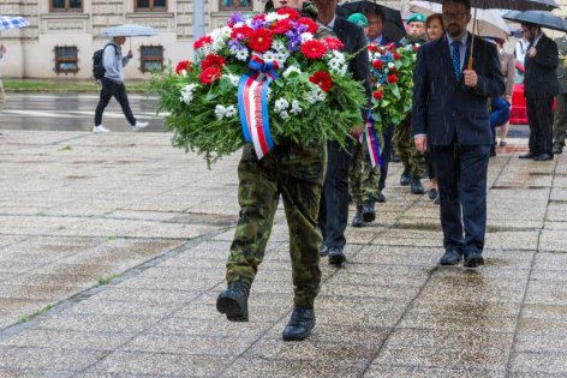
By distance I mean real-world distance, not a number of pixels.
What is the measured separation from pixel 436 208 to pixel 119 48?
34.7ft

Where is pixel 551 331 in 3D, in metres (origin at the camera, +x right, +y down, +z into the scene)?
(1.37, 0.73, 6.10)

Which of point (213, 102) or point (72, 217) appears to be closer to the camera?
point (213, 102)

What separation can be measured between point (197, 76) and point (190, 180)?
7.26 metres

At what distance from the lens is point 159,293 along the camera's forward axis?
23.1 ft

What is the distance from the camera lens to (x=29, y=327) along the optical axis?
624 centimetres

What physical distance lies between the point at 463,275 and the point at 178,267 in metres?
1.85

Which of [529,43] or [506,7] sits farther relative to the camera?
[529,43]

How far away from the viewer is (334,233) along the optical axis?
312 inches

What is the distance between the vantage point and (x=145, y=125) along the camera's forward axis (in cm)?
2143

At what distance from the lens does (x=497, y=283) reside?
24.1 feet

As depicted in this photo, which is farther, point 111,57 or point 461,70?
point 111,57

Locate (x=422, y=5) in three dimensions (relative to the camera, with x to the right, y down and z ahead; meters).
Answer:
(1.69, -2.24, 14.54)

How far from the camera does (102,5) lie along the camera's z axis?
39.7 meters

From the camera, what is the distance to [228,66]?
5767 mm

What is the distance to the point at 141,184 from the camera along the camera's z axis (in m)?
12.7

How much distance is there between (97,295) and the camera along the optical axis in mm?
6973

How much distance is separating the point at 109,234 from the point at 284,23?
391 cm

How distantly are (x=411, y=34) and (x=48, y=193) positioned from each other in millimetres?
3965

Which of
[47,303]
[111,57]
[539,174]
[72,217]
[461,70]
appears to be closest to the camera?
[47,303]

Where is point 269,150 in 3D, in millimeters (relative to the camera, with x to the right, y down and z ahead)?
(-67, -186, 5793)

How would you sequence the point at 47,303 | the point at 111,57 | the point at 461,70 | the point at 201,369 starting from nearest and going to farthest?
the point at 201,369 < the point at 47,303 < the point at 461,70 < the point at 111,57

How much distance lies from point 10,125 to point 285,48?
648 inches
